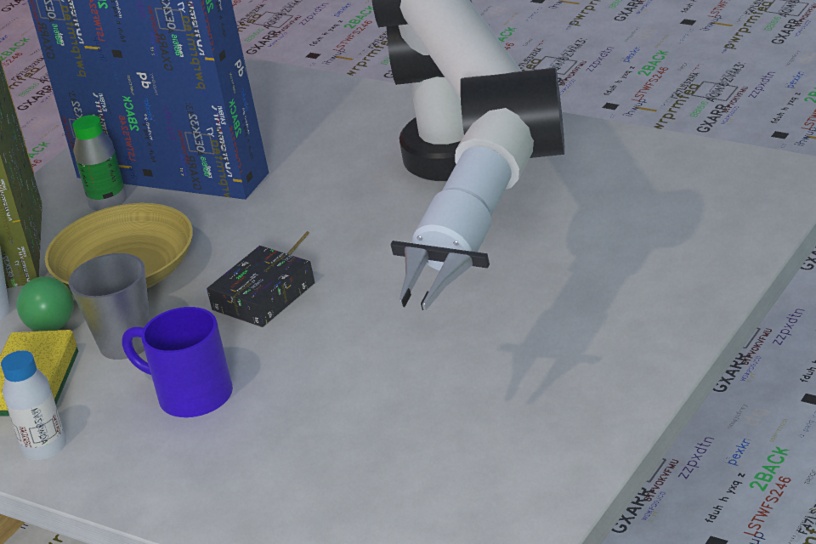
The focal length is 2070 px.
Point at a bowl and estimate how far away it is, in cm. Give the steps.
Position in the image: (123, 234)
Edge pixels: (48, 246), (189, 245)
Span in pixels = sqrt((189 - 48)**2 + (246 - 245)**2) = 141 px
Physical span ~ 14.9 cm
Distance from the camera = focal length * physical span / span in pixels = 2070 * 14.9 / 141 = 218.7 cm
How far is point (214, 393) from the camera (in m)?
1.930
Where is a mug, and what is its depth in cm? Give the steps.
Position in the image: (183, 360)
Edge pixels: (160, 314), (207, 413)
Span in pixels = sqrt((207 - 160)**2 + (413 - 314)**2) = 110 px
Physical span ~ 10.4 cm
Distance from the camera = focal length * physical span / span in pixels = 2070 * 10.4 / 110 = 195.7 cm
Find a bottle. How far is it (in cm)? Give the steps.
Position in the image: (98, 164)
Edge pixels: (84, 116), (109, 207)
Span in pixels = sqrt((109 - 84)**2 + (207 - 116)**2) = 94 px
Physical span ~ 10.4 cm
Distance from the camera = focal length * physical span / span in pixels = 2070 * 10.4 / 94 = 229.0 cm
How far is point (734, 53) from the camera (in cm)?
384.9
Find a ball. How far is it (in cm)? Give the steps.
Position in the image: (45, 304)
Edge pixels: (17, 305), (72, 301)
Span in pixels = sqrt((72 - 17)**2 + (305 - 301)**2) = 55 px
Physical span ~ 5.4 cm
Distance from the camera = focal length * physical span / span in pixels = 2070 * 5.4 / 55 = 203.2 cm
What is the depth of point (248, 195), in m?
2.245
